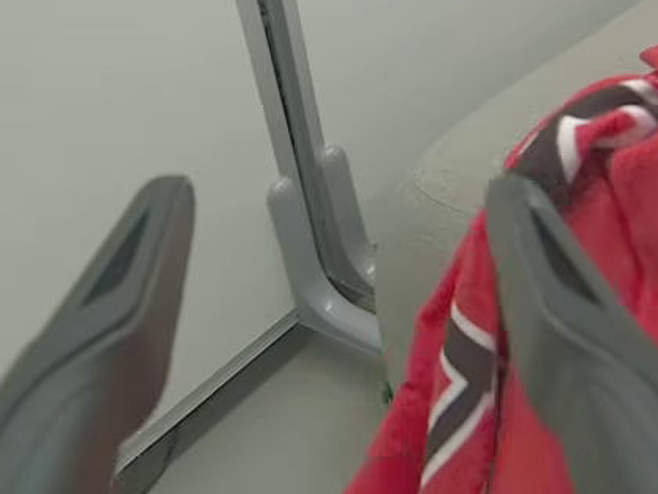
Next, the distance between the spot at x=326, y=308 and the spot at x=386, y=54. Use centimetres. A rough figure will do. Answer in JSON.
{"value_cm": 31}
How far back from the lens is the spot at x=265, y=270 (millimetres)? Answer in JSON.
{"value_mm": 880}
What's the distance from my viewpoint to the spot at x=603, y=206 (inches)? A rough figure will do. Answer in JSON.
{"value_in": 5}
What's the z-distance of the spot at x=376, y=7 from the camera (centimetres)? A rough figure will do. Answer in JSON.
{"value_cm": 87}
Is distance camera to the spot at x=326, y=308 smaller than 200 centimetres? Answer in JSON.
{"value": true}
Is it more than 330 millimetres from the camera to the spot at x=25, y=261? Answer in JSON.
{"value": true}
